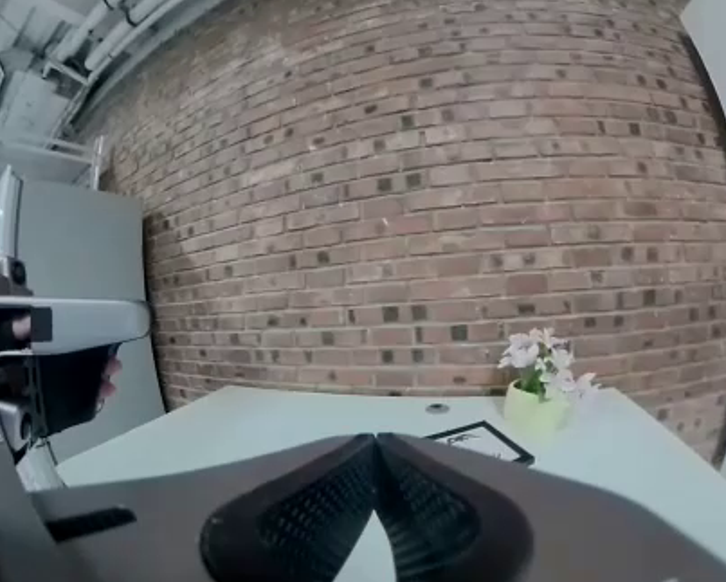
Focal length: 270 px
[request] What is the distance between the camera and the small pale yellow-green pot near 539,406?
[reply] The distance between the lens and the small pale yellow-green pot near 539,406 is 0.431m.
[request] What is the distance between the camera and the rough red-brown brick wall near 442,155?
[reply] The distance between the lens and the rough red-brown brick wall near 442,155 is 0.654m.
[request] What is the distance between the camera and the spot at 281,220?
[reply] The distance between the lens and the spot at 281,220 is 0.804m.
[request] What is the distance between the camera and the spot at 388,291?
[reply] The distance between the lens and the spot at 388,291 is 0.716m.
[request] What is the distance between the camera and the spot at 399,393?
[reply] The distance between the lens and the spot at 399,393 is 0.719m.
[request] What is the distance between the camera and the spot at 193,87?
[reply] The distance between the lens and the spot at 193,87 is 0.923m.
